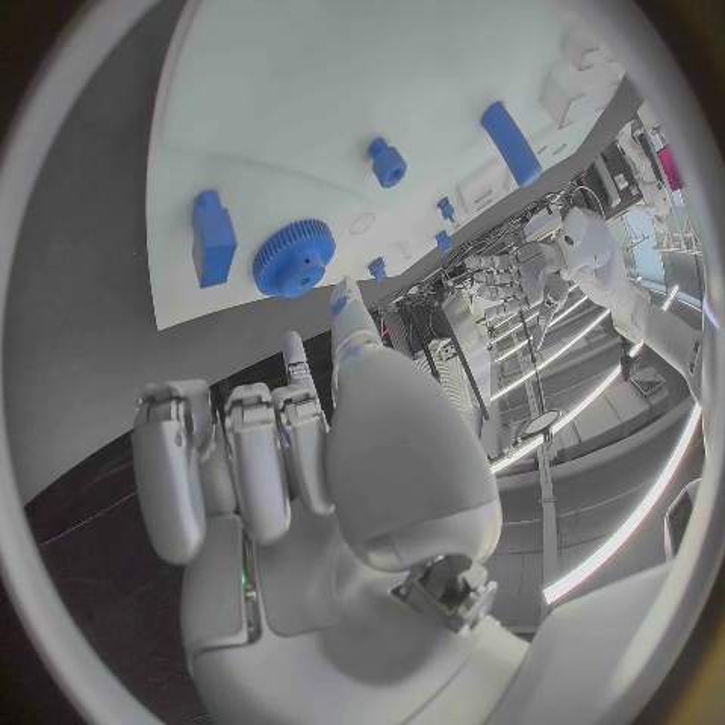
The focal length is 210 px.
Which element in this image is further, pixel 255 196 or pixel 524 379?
pixel 524 379

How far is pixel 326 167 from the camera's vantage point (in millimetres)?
70

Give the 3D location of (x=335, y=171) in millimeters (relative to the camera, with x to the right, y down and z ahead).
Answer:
(-12, -68, 75)

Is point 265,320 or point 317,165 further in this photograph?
point 265,320

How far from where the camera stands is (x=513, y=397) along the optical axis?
382.2 cm

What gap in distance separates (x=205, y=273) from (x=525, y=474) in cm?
393.2

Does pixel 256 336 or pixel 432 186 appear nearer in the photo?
pixel 432 186

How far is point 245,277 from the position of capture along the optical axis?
125 mm

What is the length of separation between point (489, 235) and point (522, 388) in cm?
455.7

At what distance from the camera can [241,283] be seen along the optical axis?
128 mm

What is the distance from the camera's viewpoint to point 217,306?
0.130 metres

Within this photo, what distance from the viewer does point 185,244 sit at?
0.069 meters

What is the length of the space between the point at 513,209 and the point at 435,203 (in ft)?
1.342

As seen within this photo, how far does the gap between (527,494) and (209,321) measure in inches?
147.45

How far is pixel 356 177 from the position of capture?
0.278 feet

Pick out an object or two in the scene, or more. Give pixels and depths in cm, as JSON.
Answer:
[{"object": "blue block", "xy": [212, 236], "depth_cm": 5.5}]

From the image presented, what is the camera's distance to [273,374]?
0.750 metres

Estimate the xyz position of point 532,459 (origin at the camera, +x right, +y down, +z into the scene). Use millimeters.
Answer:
(2823, 1286, 2569)
